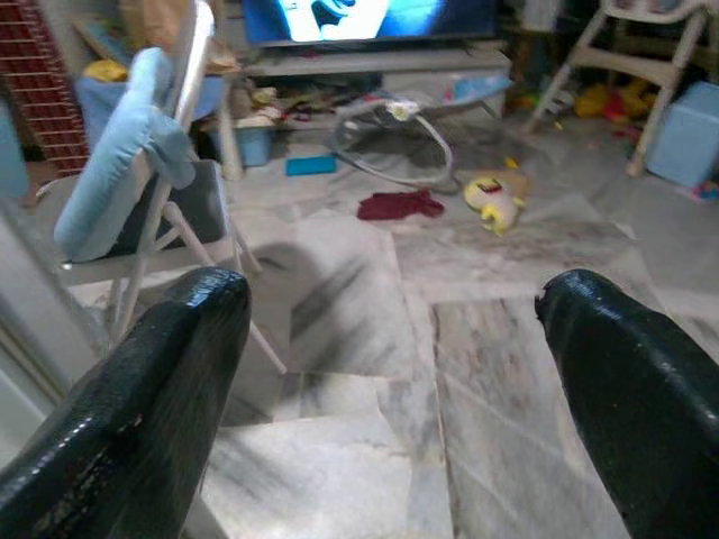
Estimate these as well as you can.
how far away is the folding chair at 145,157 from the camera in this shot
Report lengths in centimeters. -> approx. 64.3 cm
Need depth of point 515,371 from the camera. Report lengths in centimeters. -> approx. 105.0 cm
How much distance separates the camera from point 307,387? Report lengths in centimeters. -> approx. 103.8 cm
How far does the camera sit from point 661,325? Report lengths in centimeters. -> approx. 7.3 cm
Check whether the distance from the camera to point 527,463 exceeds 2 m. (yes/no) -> no
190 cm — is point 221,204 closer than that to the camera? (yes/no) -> yes
